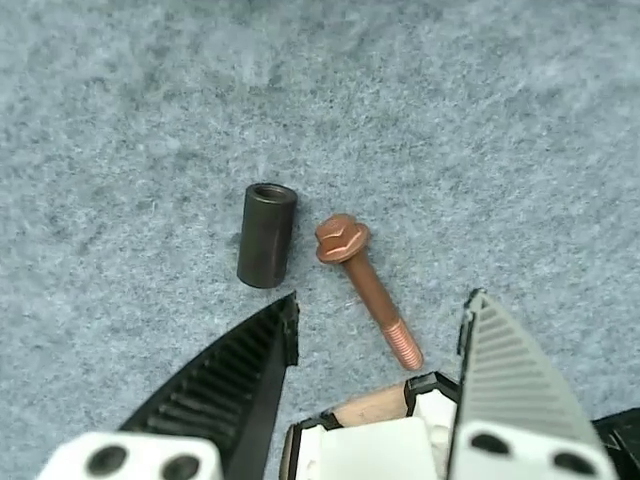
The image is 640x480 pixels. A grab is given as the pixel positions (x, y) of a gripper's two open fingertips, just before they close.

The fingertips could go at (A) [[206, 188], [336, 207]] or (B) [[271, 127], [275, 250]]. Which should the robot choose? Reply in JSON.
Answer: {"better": "A", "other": "finger_hits_object"}

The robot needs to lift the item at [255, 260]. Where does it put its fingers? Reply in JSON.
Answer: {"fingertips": [[218, 295], [330, 162]]}

